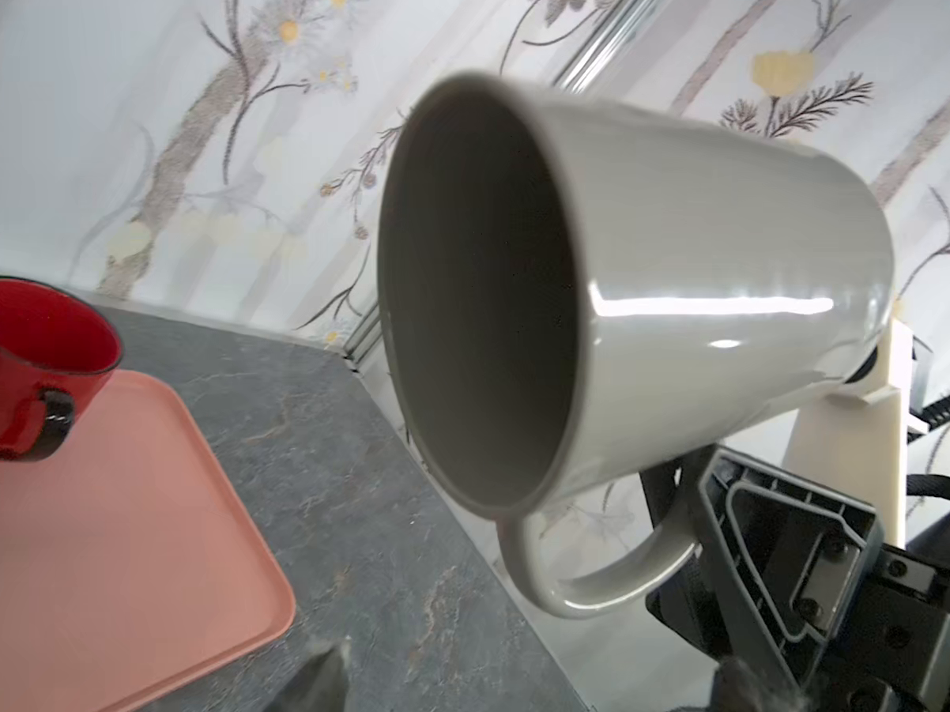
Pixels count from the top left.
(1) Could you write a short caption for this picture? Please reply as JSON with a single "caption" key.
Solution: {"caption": "A robotic gripper holds a mug by its handle near a floral-patterned wall"}
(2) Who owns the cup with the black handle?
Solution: The photo can't tell me that.
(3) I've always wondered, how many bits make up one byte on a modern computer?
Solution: Eight bits.
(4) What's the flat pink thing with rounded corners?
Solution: It looks like a pink plastic tray lying on the grey surface.
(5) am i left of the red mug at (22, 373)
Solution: Nope.
